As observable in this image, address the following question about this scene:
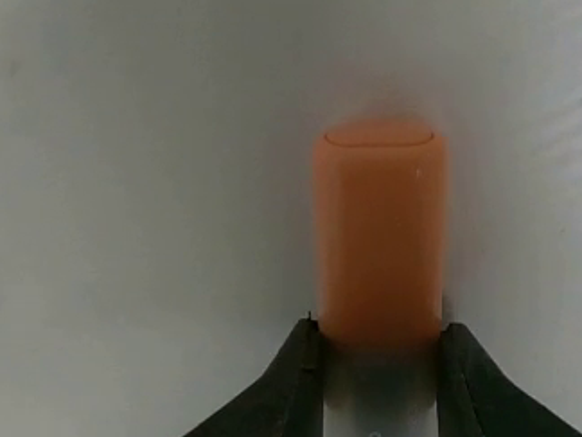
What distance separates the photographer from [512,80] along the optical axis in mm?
121

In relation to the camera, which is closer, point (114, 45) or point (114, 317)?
point (114, 45)

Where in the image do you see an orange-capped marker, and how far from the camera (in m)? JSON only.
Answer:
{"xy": [381, 223], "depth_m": 0.119}

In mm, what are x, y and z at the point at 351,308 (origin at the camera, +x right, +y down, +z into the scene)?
(11, 16, 127)

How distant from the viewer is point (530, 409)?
0.298 feet

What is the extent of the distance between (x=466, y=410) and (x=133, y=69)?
3.32 inches

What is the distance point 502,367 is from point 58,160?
4.04 inches

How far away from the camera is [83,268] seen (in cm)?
15.9

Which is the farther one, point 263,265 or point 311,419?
point 263,265

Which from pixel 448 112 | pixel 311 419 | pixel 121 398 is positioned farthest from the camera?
pixel 121 398

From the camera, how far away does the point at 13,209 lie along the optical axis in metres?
0.154

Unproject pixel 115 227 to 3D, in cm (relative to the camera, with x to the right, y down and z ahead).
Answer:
(-3.5, 0.2, 15.2)

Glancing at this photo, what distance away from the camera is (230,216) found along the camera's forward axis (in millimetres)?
146

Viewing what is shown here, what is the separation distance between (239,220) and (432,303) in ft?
0.140

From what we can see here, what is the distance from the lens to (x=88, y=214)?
0.498 feet

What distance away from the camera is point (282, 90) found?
13.0 cm

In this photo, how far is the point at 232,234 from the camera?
0.148m
